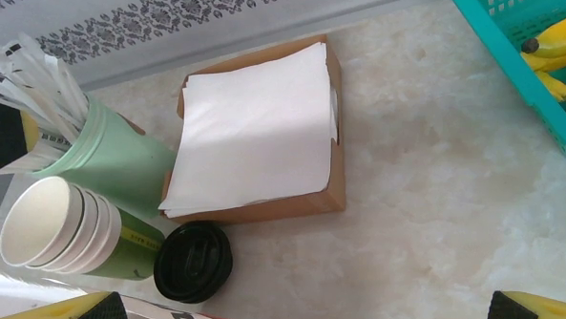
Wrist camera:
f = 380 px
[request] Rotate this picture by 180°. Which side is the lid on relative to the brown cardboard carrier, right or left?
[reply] right
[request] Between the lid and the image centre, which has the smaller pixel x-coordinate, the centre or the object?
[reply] the object
